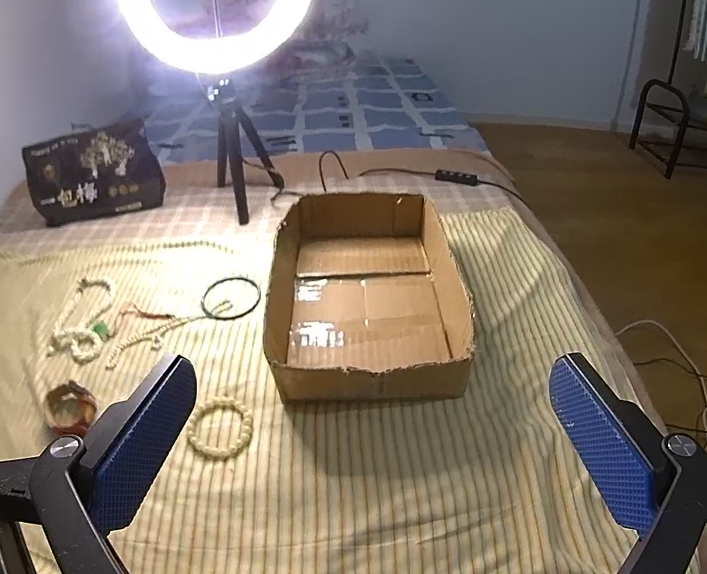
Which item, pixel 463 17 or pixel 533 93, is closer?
pixel 463 17

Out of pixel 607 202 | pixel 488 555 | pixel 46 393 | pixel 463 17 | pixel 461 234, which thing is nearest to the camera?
pixel 488 555

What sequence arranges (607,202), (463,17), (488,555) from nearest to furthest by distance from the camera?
(488,555)
(607,202)
(463,17)

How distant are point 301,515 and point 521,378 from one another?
0.763 feet

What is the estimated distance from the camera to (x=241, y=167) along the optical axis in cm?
57.4

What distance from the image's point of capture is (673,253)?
40.42 inches

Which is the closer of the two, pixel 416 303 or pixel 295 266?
pixel 416 303

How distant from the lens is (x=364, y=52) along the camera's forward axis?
1592 mm

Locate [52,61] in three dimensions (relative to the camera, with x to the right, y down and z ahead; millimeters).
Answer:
(-742, -511, 715)

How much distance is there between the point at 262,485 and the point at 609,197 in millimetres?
1475

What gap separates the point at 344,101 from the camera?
1.060 m

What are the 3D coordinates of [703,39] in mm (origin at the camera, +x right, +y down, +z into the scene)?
(1515, -1008, 1097)

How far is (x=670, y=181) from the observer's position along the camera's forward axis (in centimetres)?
138.6

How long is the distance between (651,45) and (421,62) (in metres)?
1.268

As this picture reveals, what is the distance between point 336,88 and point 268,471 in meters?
1.135

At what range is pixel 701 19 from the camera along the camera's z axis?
1038 mm

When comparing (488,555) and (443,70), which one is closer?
(488,555)

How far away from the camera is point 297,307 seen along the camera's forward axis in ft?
1.462

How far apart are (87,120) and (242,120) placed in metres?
0.708

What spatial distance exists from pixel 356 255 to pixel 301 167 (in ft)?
0.936

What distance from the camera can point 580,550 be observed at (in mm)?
244

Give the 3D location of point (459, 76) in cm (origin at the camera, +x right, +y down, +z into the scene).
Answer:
(47.6, -94.1, 169.0)

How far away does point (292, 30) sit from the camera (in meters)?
0.466
